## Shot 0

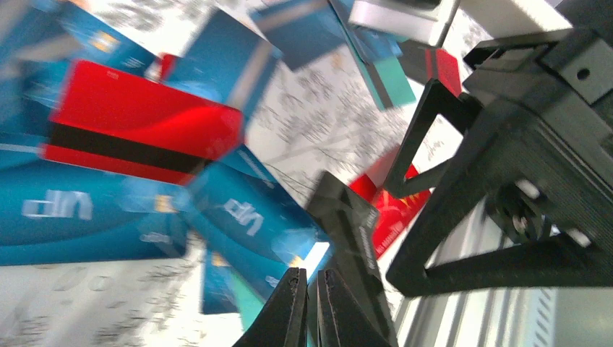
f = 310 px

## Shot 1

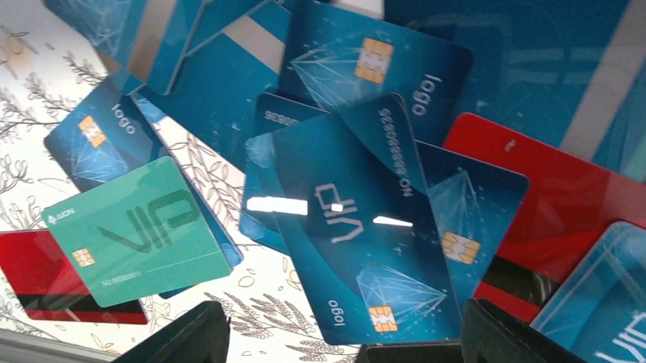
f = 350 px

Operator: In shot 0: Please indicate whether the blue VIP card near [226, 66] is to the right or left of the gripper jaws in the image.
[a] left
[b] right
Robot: a
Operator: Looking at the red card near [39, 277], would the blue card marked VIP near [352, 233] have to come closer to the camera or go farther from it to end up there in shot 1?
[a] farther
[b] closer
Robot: a
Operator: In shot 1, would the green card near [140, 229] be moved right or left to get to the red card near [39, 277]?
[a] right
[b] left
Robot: b
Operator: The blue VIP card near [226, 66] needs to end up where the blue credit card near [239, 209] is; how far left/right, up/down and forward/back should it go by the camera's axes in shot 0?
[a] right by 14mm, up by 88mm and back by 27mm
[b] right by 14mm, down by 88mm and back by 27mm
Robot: b
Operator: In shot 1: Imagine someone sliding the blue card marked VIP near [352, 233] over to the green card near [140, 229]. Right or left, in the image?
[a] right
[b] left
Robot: b
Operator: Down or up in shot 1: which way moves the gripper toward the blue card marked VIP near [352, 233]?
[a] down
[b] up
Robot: b
